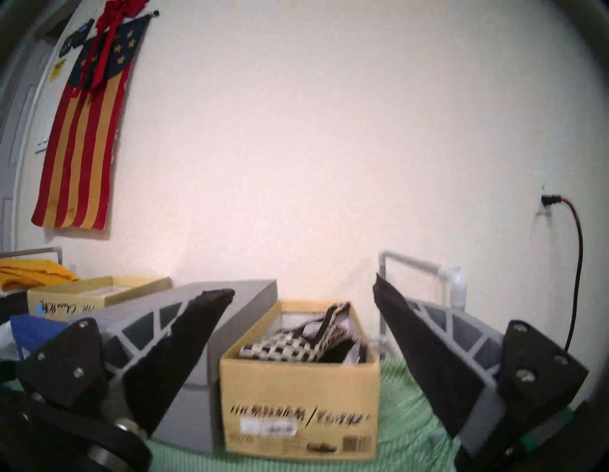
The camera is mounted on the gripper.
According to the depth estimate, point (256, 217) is 53.3 centimeters from the camera.
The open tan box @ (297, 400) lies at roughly 18.6 centimeters from the camera.
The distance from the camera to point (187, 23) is 57.4 centimeters.
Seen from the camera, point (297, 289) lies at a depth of 52.1 centimeters.
